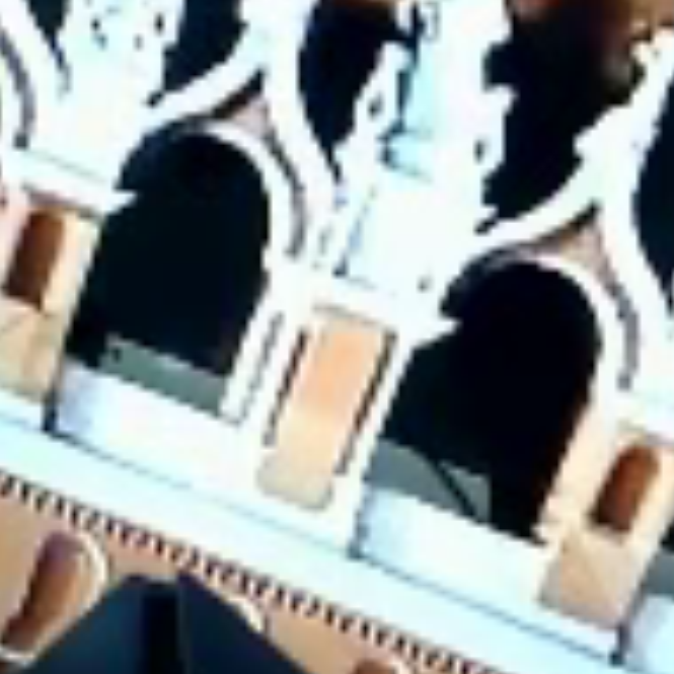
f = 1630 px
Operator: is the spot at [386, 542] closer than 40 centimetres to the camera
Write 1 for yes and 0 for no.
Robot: 1
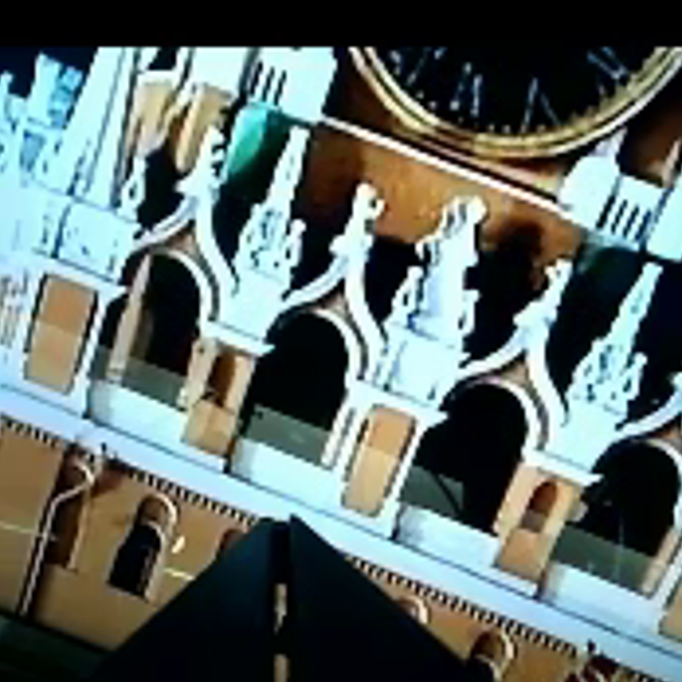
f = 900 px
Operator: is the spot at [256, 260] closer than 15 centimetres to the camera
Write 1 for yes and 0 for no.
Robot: 0
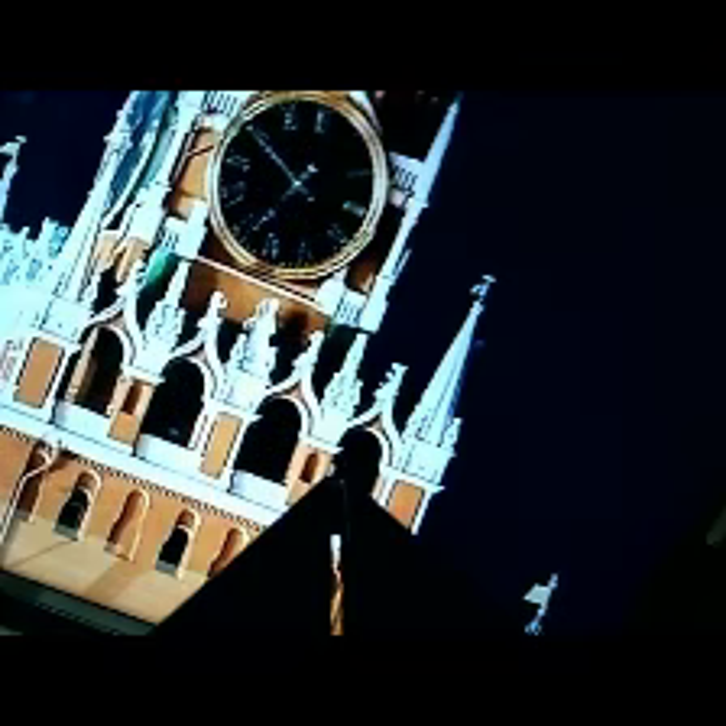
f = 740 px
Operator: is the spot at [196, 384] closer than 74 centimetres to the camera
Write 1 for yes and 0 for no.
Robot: 1
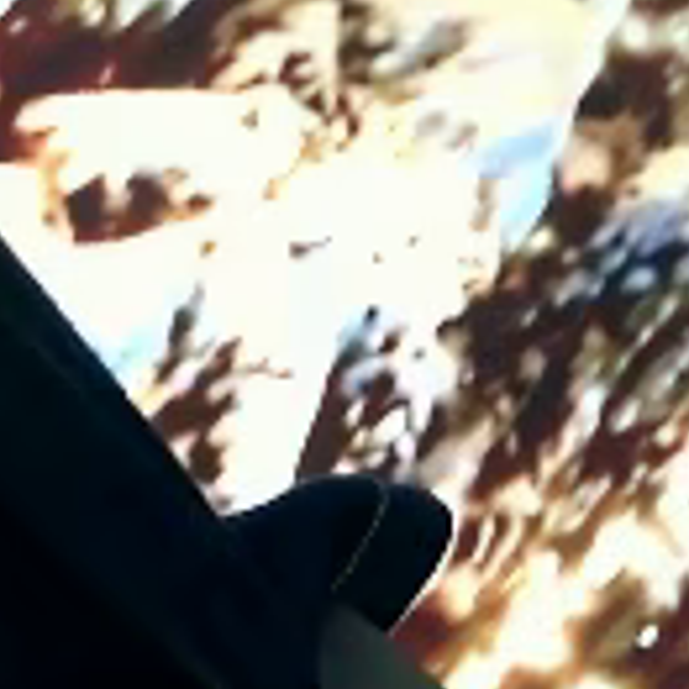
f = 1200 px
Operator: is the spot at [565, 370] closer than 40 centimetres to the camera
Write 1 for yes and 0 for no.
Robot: 0
